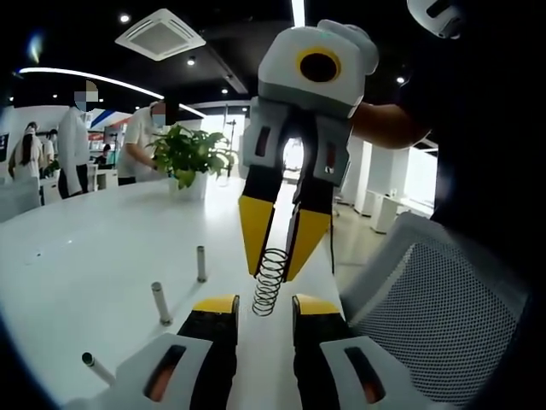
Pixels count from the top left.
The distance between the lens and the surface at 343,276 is 1660mm.
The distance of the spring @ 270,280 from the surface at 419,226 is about 216mm.
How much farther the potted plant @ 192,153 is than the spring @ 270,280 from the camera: 530mm.
